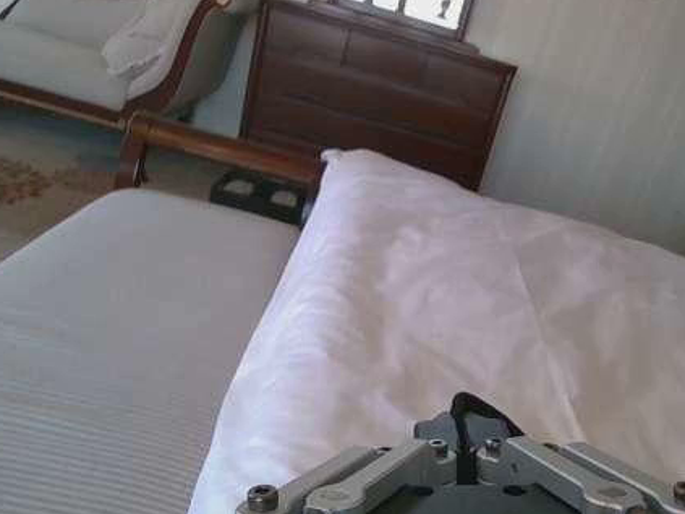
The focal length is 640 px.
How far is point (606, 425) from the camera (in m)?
0.690
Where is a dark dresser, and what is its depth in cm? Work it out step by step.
Pixel: (340, 80)
Edge pixels: (253, 63), (497, 124)
Apparent size = √((497 - 253)² + (124 - 63)²) = 252 px
Real size ≈ 112.0 cm
Depth = focal length · real size / apparent size = 640 · 112.0 / 252 = 284.4 cm
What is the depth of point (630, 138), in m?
3.437
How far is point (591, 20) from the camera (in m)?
3.199
